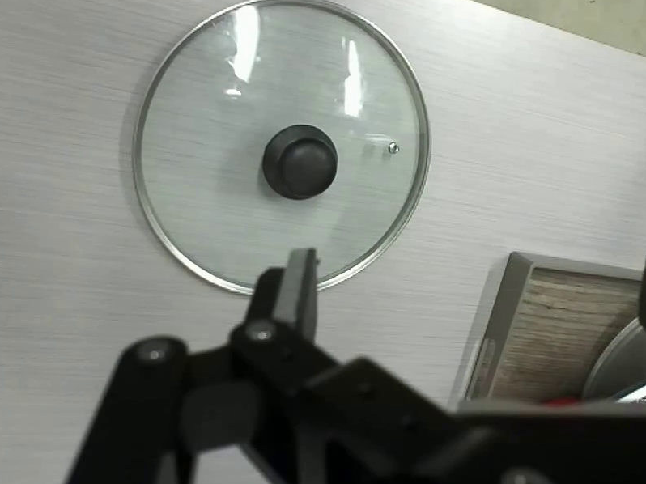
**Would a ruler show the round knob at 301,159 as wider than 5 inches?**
no

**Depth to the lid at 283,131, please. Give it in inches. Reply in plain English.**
It's 18.2 inches away.

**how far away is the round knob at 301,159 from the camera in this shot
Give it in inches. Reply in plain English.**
Close to 17.8 inches.

